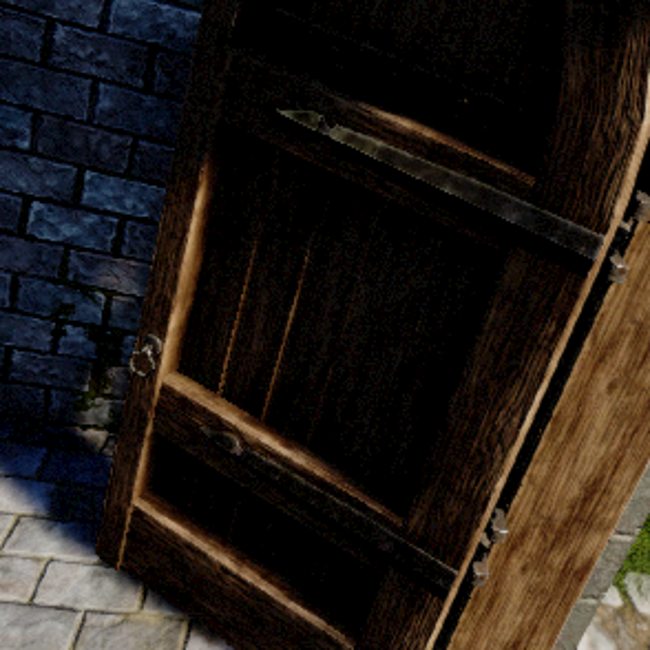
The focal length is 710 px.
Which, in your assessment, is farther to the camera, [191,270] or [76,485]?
[76,485]

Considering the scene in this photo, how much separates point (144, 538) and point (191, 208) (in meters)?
1.37

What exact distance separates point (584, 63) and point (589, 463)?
1.37 metres

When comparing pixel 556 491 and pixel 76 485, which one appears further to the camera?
pixel 76 485

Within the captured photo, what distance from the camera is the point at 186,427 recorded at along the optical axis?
2.73 metres

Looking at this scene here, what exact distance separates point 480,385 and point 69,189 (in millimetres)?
1968

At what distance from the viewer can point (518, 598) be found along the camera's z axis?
106 inches

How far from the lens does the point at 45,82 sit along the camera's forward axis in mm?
2858

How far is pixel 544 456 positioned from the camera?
2339 mm

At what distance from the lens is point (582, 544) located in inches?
101

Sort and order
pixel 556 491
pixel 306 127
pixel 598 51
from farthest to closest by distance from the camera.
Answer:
pixel 556 491 > pixel 306 127 > pixel 598 51

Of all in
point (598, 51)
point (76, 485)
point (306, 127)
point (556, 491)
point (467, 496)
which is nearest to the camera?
point (598, 51)

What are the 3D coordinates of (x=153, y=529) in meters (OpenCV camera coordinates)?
(-0.60, 0.72, 3.01)

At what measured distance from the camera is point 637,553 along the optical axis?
12.7 feet

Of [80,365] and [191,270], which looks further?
[80,365]

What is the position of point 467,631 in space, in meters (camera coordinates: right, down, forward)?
(0.55, 1.09, 2.79)

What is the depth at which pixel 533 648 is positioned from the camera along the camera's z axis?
2.85 meters

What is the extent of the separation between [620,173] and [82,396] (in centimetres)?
283

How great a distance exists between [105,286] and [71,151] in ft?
2.05

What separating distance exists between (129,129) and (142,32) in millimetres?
402

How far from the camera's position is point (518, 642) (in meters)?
2.83

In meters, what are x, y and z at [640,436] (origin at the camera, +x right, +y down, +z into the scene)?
(1.04, 0.36, 2.29)

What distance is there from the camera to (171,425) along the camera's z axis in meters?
2.77
